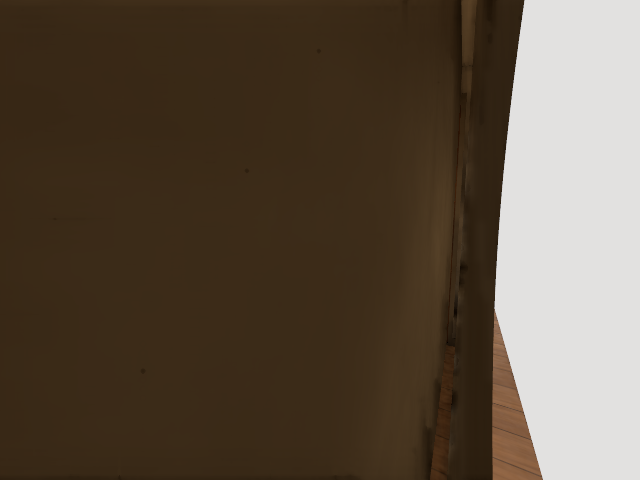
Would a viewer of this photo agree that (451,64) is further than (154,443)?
Yes

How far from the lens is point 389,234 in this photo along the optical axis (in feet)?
1.017

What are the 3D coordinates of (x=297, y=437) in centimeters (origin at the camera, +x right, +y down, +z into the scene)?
(-1.3, 11.7, 14.8)

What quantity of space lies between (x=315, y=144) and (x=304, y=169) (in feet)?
0.066

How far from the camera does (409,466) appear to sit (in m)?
0.594

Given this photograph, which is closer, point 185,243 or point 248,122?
point 185,243

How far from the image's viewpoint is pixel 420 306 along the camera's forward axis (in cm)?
61.0

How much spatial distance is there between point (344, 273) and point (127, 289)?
0.147m

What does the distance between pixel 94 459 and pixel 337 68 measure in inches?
8.28

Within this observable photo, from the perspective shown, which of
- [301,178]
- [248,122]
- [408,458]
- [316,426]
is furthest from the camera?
[408,458]

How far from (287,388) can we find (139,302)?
9.7 centimetres

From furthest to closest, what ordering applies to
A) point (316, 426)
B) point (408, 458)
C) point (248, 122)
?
point (408, 458), point (316, 426), point (248, 122)

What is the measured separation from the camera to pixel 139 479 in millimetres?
73

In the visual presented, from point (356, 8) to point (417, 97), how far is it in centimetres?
28.2

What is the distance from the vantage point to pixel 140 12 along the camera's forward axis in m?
0.067

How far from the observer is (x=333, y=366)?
187mm

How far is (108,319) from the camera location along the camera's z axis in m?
0.064

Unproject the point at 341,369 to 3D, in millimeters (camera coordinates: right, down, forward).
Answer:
(17, 104, 200)

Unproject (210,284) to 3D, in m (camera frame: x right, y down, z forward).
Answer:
(-0.040, 0.016, 0.090)

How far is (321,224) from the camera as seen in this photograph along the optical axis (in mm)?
159

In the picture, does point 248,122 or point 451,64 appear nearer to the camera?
point 248,122

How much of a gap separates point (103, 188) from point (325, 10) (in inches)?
6.38

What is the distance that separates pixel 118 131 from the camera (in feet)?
0.210
